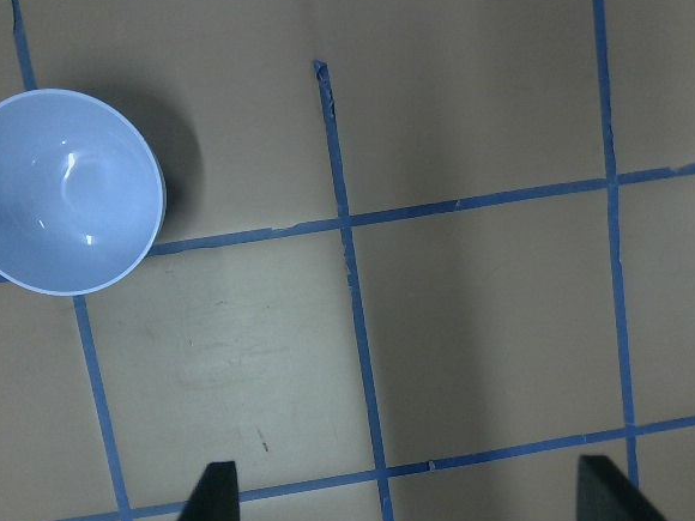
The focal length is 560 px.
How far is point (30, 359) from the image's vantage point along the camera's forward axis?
0.497 meters

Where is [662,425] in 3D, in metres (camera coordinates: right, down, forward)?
(0.300, 0.158, 0.520)

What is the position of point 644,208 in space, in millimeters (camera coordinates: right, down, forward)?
(266, -46, 493)

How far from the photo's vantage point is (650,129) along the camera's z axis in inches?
19.05

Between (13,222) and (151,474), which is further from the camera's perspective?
(151,474)

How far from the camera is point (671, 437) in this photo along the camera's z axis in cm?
52.1

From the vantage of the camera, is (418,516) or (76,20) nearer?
(76,20)

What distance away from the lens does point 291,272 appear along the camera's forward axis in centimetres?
49.4

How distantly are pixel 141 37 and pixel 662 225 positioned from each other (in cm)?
47.9

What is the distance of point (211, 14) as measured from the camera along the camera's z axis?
466 millimetres

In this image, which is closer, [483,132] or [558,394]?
[483,132]

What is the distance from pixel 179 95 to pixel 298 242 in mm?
159

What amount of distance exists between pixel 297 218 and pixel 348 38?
6.18 inches

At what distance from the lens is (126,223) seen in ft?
1.553

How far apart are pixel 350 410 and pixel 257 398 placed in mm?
86

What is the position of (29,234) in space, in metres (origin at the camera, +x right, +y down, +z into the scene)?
(-0.259, -0.021, 0.459)

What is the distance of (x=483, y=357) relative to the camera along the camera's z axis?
0.509 metres

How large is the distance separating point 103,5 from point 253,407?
36.5cm

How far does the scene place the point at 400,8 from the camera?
46.9cm

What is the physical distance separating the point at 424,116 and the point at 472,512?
37.3 cm

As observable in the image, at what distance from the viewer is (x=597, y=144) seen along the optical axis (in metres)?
0.487
